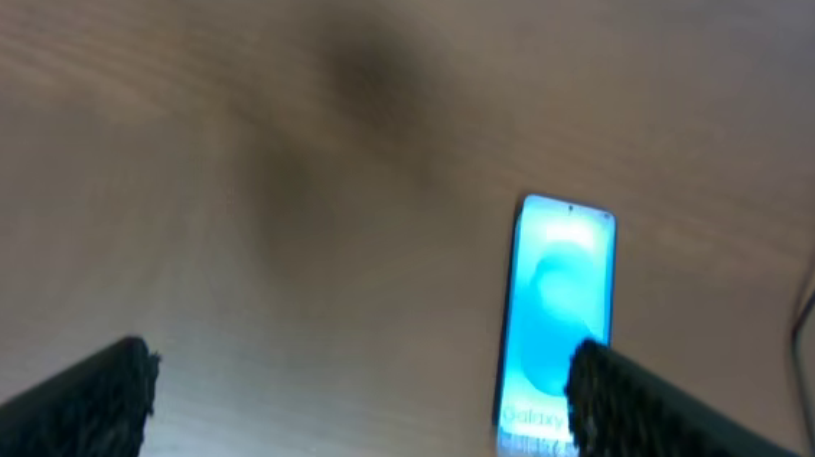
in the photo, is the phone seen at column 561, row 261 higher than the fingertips yes
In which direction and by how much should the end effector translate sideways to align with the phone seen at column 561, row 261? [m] 0.132 to the right
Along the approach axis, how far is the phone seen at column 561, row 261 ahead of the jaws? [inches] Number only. 7.6
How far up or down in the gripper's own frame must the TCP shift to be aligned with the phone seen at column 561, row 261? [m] 0.104 down
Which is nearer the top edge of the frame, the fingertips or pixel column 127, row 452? the fingertips
